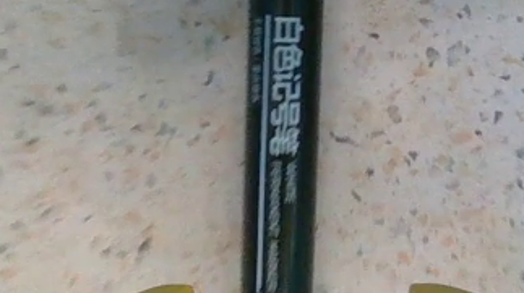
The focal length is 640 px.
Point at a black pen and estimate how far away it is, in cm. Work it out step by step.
Location: (287, 91)
Opposite edges: (247, 68), (320, 70)
Size in the image = √((320 - 247)² + (70 - 68)²) = 73 px
Physical size ≈ 1.4 cm
Distance = focal length · physical size / size in the image = 640 · 1.4 / 73 = 12.3 cm
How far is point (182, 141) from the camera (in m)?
0.135
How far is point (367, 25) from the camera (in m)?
0.135
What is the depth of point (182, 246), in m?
0.138
